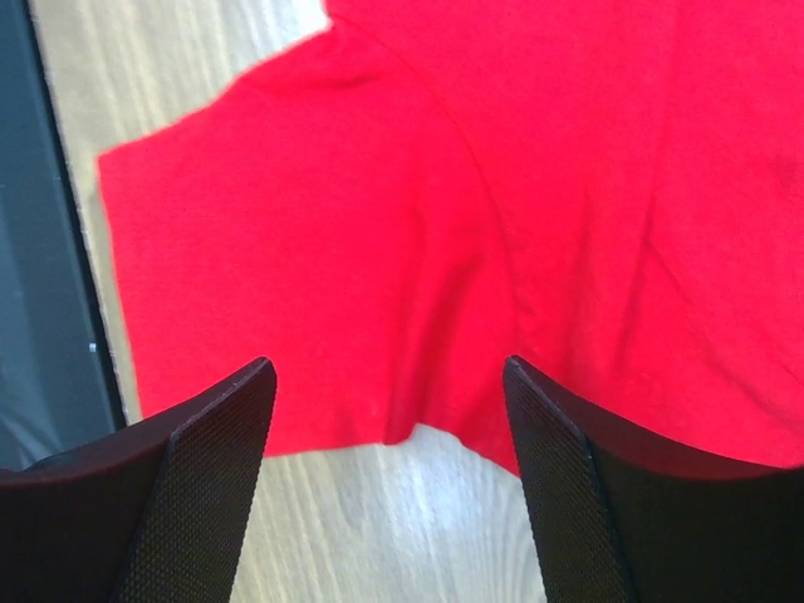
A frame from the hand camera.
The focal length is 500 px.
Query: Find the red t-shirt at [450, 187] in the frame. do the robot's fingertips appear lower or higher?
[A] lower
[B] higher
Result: [A]
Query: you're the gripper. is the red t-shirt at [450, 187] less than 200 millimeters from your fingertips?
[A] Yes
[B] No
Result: [A]
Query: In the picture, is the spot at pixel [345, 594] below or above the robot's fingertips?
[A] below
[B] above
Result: [A]
